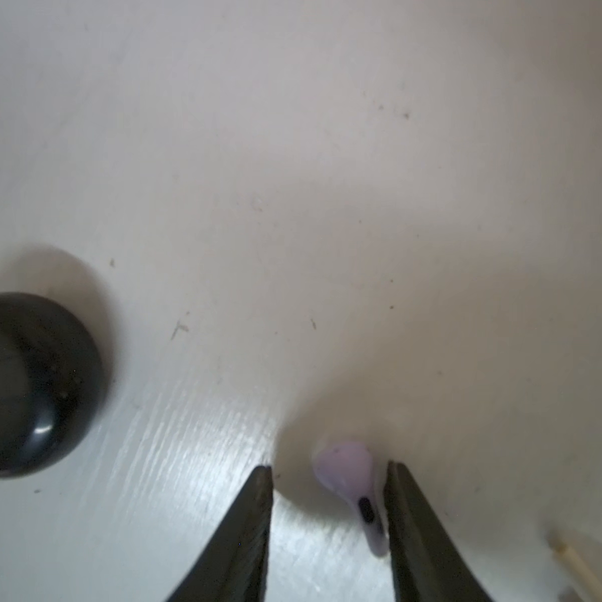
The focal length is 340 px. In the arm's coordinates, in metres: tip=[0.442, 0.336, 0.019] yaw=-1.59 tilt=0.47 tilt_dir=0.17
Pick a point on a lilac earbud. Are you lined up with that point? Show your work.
Lilac earbud: at (348, 477)
Spot straight below the gripper: (325, 480)
Offset right in the picture: about 0.007 m
Offset up in the picture: about 0.002 m
Picture right, in the arm's axes = (cos(yaw), sin(yaw)) = (cos(-1.59), sin(-1.59)) = (-0.019, -1.000)
Picture up, in the arm's axes = (-sin(yaw), cos(yaw)) = (1.000, -0.019)
Move = offset right * picture right + offset up * picture up = 0.007 * (-0.019, -1.000) + 0.002 * (1.000, -0.019) = (0.002, -0.007) m
New position = tip + move = (0.442, 0.336) + (0.002, -0.007) = (0.444, 0.329) m
Distance to move = sqrt(0.002^2 + (-0.007)^2) = 0.007 m
Lined up (within 0.02 m)? 0.007 < 0.02, so yes
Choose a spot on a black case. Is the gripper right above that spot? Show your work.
Black case: at (9, 383)
Spot straight below the gripper: (325, 480)
Offset right in the picture: about -0.083 m
Offset up in the picture: about 0.028 m
Picture right, in the arm's axes = (cos(yaw), sin(yaw)) = (cos(-1.59), sin(-1.59)) = (-0.019, -1.000)
Picture up, in the arm's axes = (-sin(yaw), cos(yaw)) = (1.000, -0.019)
Move = offset right * picture right + offset up * picture up = -0.083 * (-0.019, -1.000) + 0.028 * (1.000, -0.019) = (0.030, 0.082) m
New position = tip + move = (0.442, 0.336) + (0.030, 0.082) = (0.472, 0.418) m
Distance to move = sqrt(0.030^2 + 0.082^2) = 0.087 m
Lined up (within 0.02 m)? 0.087 >= 0.02, so no
